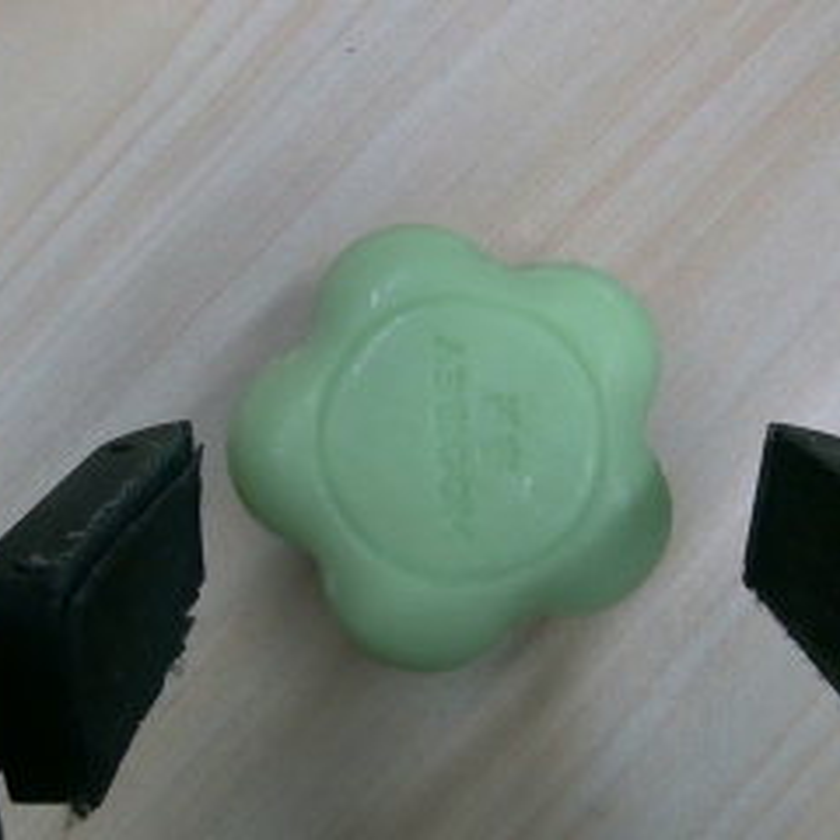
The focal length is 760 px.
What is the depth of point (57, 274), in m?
0.139
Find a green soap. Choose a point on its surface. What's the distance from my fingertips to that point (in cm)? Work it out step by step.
Where the fingertips would meet: pixel (478, 463), depth ≈ 11.2 cm
Green soap: pixel (442, 460), depth ≈ 10.0 cm
Ahead = object depth − fingertip depth = 10.0 − 11.2 = -1.2 cm
Right of the fingertips ≈ -0.6 cm
Down from the fingertips ≈ -0.1 cm
Straight-line distance = √(ahead² + right² + down²) = √((-1.2)² + (-0.6)² + (-0.1)²) = 1.3 cm
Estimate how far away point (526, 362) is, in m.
0.102
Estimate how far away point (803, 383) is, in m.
0.138
